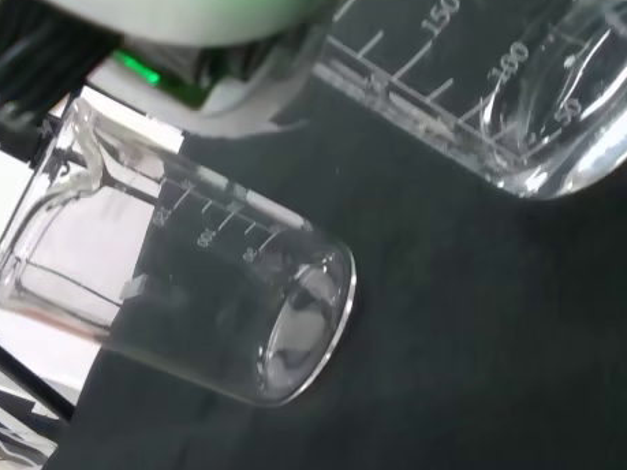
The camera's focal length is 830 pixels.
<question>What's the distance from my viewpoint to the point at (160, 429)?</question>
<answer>approx. 366 mm</answer>
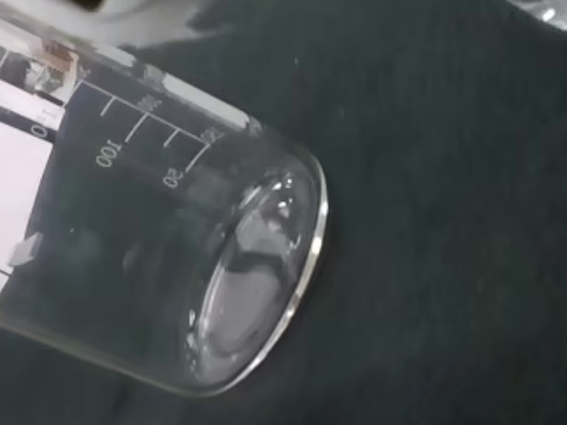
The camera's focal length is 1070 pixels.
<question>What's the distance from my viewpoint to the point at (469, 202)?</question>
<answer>approx. 184 mm</answer>
